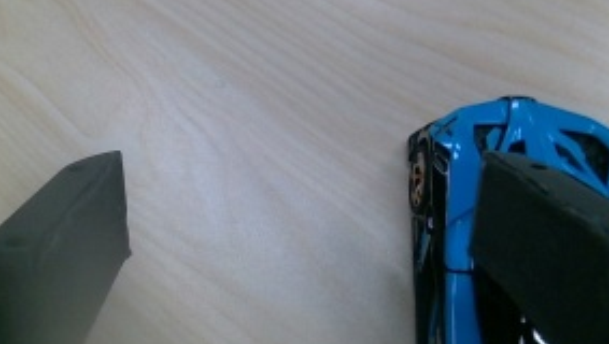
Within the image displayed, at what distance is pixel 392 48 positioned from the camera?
0.613ft

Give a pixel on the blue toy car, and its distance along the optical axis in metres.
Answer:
[459, 233], 0.127 metres

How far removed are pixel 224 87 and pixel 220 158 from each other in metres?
0.031

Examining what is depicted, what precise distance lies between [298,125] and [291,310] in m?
0.065

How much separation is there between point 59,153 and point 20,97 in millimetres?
34

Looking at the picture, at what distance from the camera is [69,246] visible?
0.230 feet

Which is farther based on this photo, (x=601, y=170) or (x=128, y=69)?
(x=128, y=69)

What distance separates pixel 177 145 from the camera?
0.166m

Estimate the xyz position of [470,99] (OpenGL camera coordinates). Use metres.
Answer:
(0.060, 0.027, -0.176)

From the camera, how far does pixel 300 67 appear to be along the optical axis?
0.182 metres

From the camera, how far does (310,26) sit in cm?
19.1

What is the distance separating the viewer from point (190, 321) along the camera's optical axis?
13.9 centimetres

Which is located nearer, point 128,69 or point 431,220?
point 431,220

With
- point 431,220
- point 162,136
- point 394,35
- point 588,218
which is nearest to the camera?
point 588,218

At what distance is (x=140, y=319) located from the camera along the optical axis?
0.139 meters

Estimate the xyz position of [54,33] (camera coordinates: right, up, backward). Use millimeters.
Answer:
(-108, 60, -189)

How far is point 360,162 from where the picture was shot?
16.4 centimetres

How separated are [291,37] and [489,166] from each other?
117 mm
